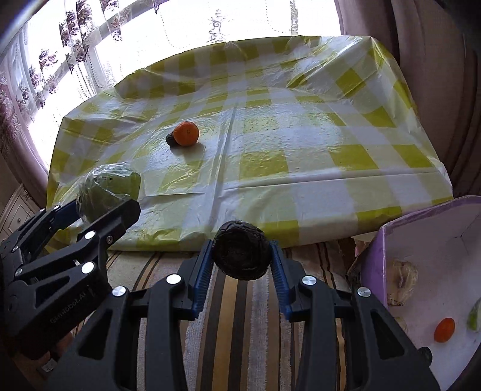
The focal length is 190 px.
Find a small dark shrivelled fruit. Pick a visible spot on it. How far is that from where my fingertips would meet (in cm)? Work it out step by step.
Where the fingertips would meet: at (243, 250), depth ≈ 12.9 cm
Small dark shrivelled fruit: at (241, 249), depth ≈ 11.1 cm
Ahead = object depth - fingertip depth = 11.1 - 12.9 = -1.8 cm
Right of the fingertips ≈ -0.2 cm
Down from the fingertips ≈ -0.6 cm
Distance = sqrt(ahead^2 + right^2 + down^2) = sqrt((-1.8)^2 + (-0.2)^2 + (-0.6)^2) = 1.9 cm
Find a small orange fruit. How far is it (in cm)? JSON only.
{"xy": [186, 132], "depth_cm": 26.6}
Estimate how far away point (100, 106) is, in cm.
44.4
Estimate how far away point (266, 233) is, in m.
0.16
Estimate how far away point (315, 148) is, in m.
0.22
